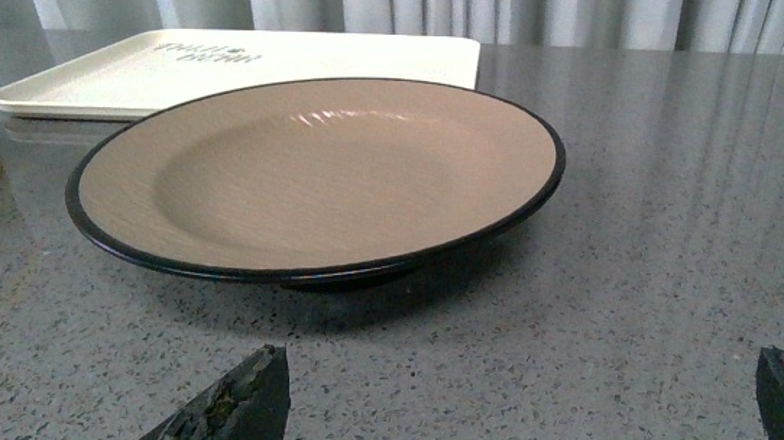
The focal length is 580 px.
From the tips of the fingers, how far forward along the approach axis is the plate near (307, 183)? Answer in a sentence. The approach-axis offset between the TCP and the plate near (307, 183) is 20.6 cm.
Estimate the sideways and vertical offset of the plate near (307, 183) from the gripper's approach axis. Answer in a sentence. Aligning the claw with the plate near (307, 183) in the gripper's frame takes 9.3 cm left and 6.2 cm down.
